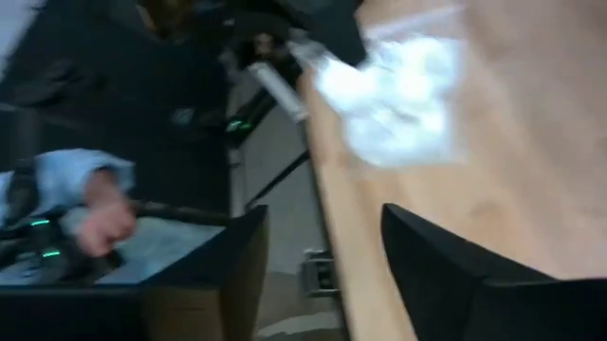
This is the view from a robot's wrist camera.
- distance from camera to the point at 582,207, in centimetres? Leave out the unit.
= 24.9
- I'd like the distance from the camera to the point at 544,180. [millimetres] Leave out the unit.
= 274
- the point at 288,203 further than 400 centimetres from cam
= no
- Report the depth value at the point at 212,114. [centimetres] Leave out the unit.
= 73.6
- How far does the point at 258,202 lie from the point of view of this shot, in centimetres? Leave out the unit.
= 249.7
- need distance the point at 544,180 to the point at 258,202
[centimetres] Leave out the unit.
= 230.7
